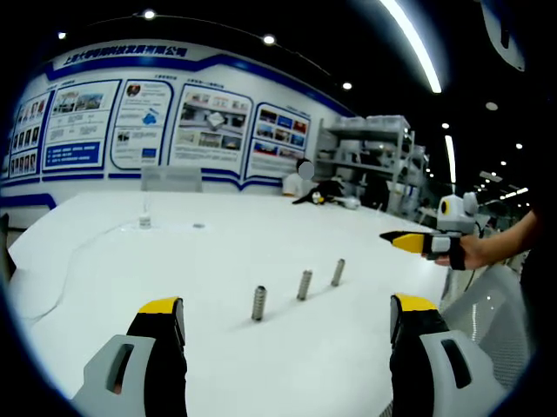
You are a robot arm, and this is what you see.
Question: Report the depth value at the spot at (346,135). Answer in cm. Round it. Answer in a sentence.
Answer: The camera is separated from the spot at (346,135) by 286cm.

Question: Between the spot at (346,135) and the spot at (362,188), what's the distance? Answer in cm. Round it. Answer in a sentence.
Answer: Measured point to point, the spot at (346,135) and the spot at (362,188) are 107cm apart.

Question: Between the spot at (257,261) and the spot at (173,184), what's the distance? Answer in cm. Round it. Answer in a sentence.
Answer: Taking depth into account, the spot at (257,261) and the spot at (173,184) are 91cm apart.

